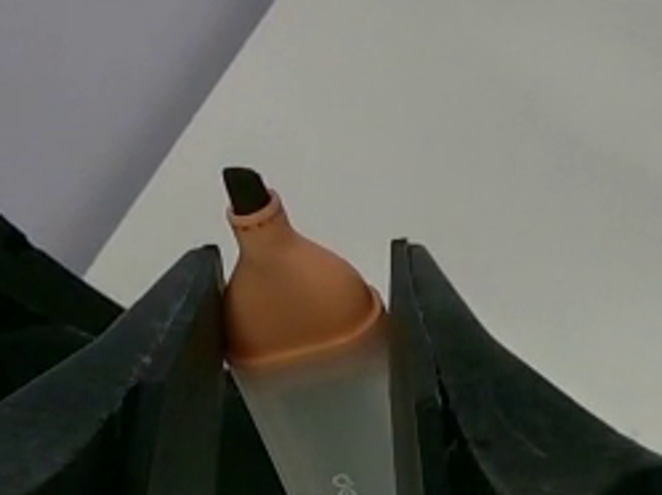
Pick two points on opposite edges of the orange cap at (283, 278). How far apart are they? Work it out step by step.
Physical span ≈ 1.7 cm
Endpoints: (229, 278), (362, 278)
Span in pixels = 362 - 229 = 133 px
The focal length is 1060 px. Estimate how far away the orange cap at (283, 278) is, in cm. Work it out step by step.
Distance from the camera = focal length × physical span / span in pixels = 1060 × 1.7 / 133 = 13.5 cm
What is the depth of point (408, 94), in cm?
52.9
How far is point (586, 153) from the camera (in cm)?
44.8
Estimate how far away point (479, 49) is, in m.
0.512
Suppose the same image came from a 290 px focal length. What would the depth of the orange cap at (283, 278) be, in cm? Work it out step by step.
Distance from the camera = focal length × physical span / span in pixels = 290 × 1.7 / 133 = 3.7 cm
